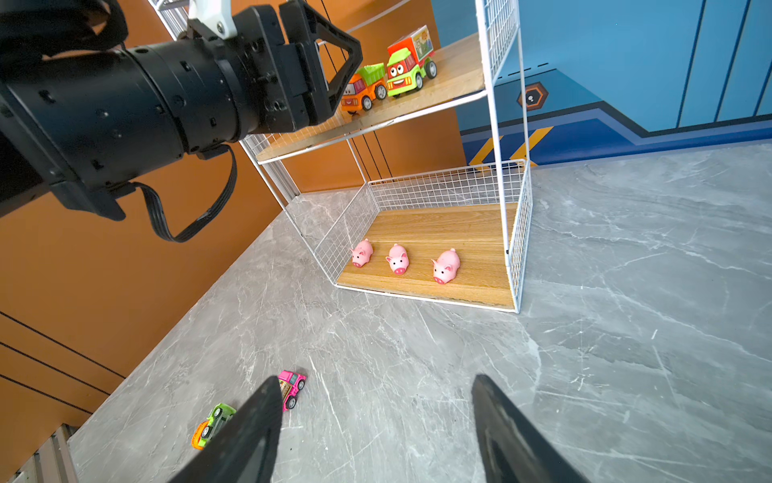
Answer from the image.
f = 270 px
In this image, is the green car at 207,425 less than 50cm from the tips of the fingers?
yes
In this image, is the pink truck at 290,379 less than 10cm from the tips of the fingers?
no
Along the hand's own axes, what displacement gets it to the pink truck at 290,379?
left: 11.2cm; down: 24.0cm; forward: 18.1cm
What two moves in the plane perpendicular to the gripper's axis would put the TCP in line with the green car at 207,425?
left: 22.1cm; down: 28.7cm
